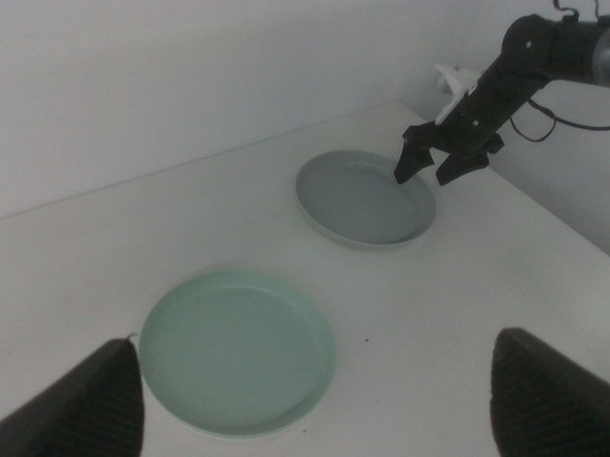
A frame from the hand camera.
> Would the grey bowl at (364, 201) make it through a 9.4 cm-wide passage? (yes/no)
No
> What's the z-distance of the grey bowl at (364, 201) from the camera in cm? Digits only.
74
> How far do you reckon the green bowl at (237, 349) is from the grey bowl at (364, 201) in cm? Digits only.
27
